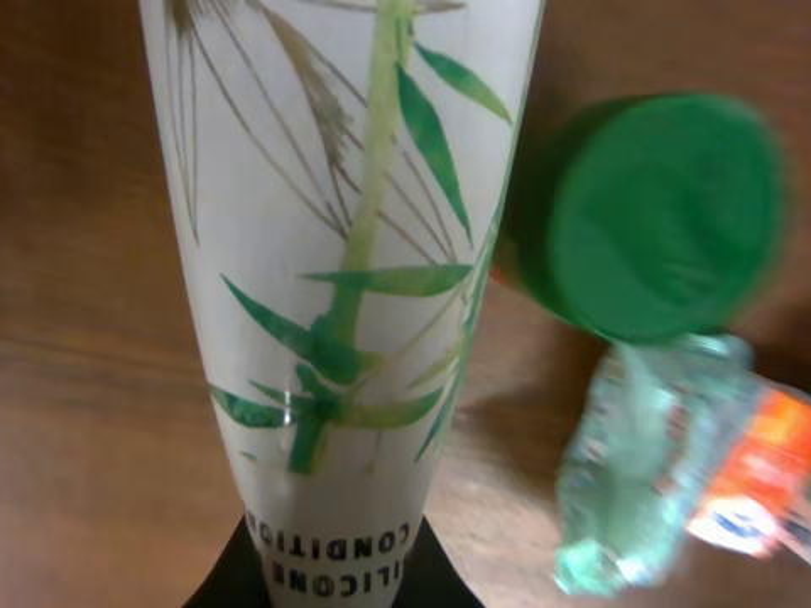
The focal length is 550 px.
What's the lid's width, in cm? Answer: 6.9
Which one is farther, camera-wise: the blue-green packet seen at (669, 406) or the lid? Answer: blue-green packet
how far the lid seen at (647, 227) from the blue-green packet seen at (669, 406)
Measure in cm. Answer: 9.9
